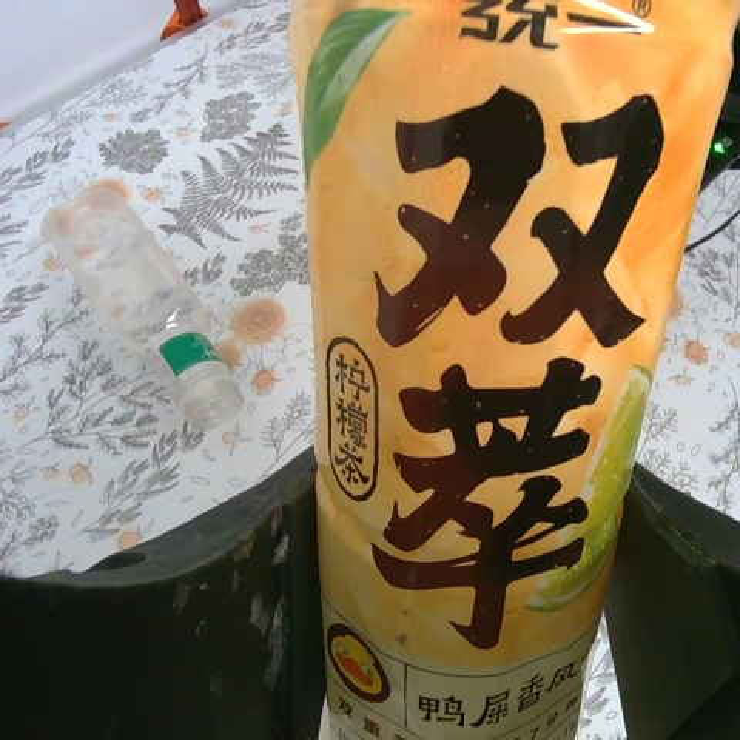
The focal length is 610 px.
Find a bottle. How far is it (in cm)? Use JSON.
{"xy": [124, 273], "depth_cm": 45.2}
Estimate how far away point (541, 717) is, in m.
0.111
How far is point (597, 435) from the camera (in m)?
0.091
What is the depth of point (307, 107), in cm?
8.0
